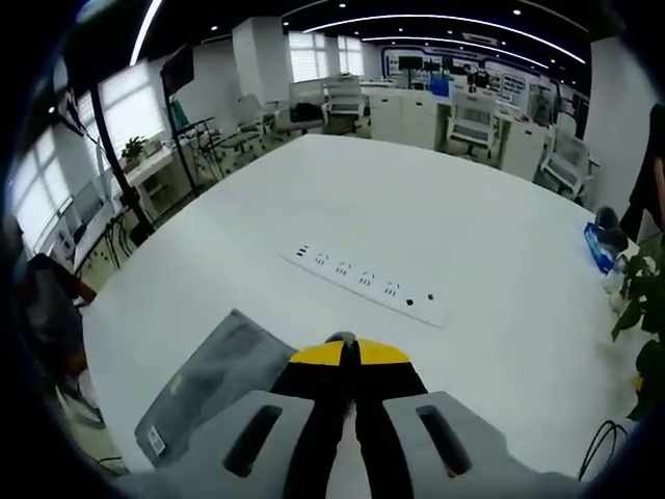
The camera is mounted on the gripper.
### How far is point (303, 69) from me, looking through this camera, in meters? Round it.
3.89 m.

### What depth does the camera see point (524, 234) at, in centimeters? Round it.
38 cm.

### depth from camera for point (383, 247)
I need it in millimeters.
386 mm.

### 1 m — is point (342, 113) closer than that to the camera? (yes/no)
No.

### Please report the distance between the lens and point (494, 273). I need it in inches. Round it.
12 in.

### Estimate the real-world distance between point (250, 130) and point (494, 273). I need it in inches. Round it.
128 in.

